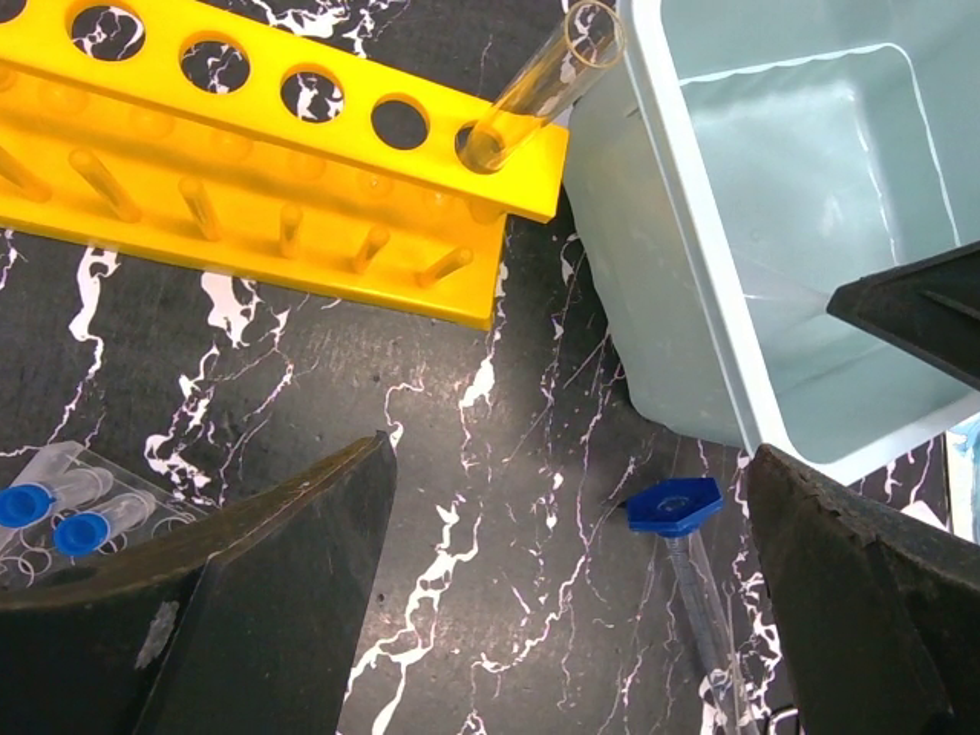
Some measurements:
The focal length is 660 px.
distance, fingertips to the blue cap at (671, 509): 22 cm
required lateral move for the yellow holed tube rack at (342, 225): Left
remaining fingertip advance to the yellow holed tube rack: 17 cm
